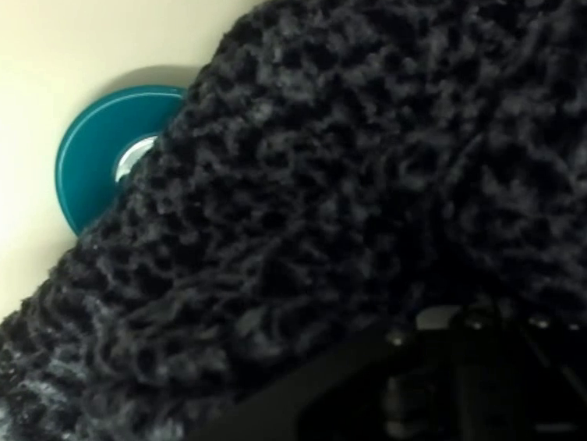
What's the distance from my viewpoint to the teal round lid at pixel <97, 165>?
~26.8 centimetres.
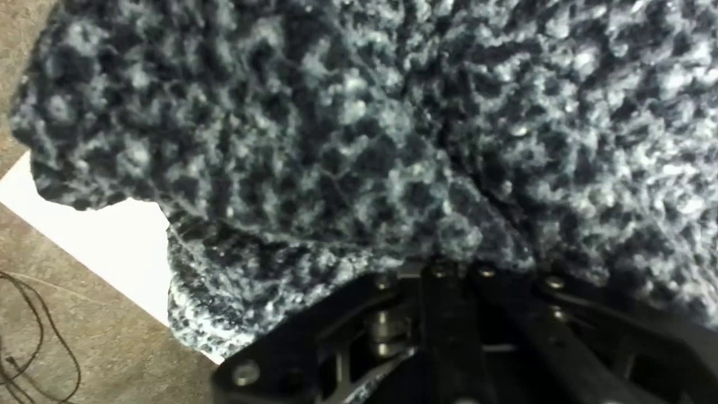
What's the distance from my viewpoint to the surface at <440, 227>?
~12.9 centimetres.
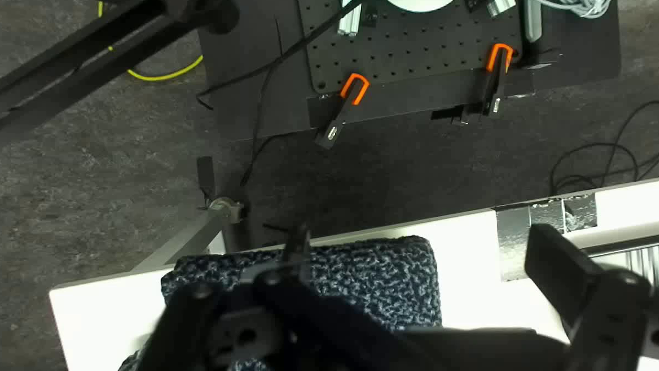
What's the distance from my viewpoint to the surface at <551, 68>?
~56.0 centimetres.
